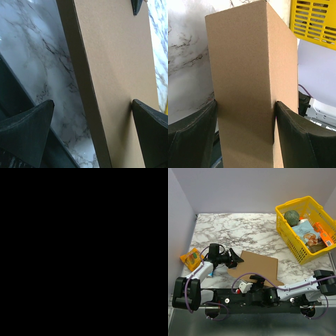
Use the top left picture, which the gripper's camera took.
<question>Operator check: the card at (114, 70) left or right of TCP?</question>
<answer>Right</answer>
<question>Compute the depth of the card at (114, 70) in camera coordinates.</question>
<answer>13.4 centimeters</answer>
